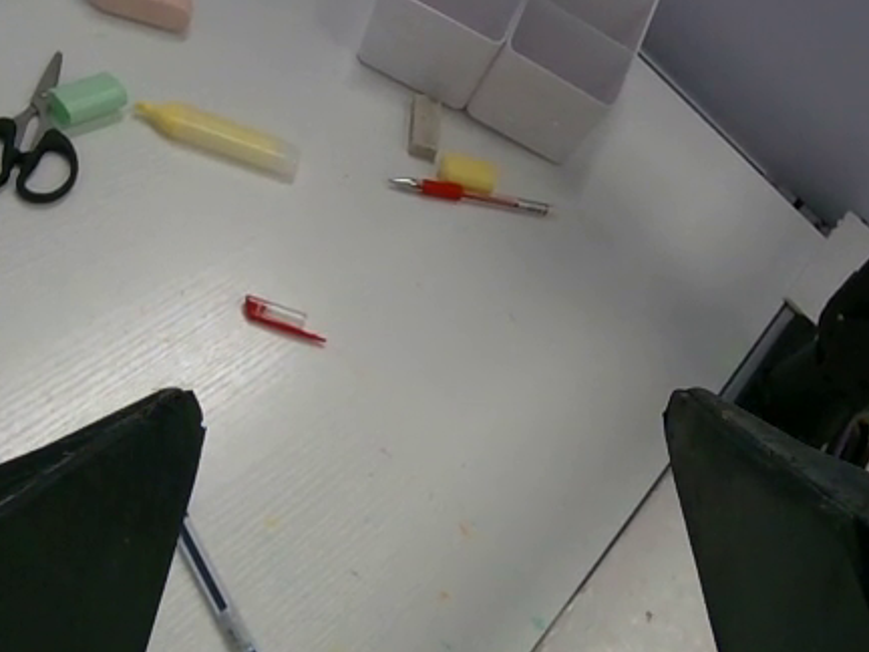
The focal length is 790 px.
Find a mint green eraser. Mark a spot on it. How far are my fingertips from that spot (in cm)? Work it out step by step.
Where the fingertips would meet: pixel (431, 403), depth ≈ 14.9 cm
Mint green eraser: pixel (87, 99), depth ≈ 45.1 cm
Forward = object depth - fingertip depth = 45.1 - 14.9 = 30.2 cm
Right of the fingertips ≈ -21.0 cm
Down from the fingertips ≈ -14.2 cm
Straight-line distance = √(forward² + right² + down²) = √(30.2² + (-21.0)² + (-14.2)²) = 39.4 cm
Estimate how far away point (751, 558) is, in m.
0.11
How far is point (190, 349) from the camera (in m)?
0.42
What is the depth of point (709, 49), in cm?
79.3
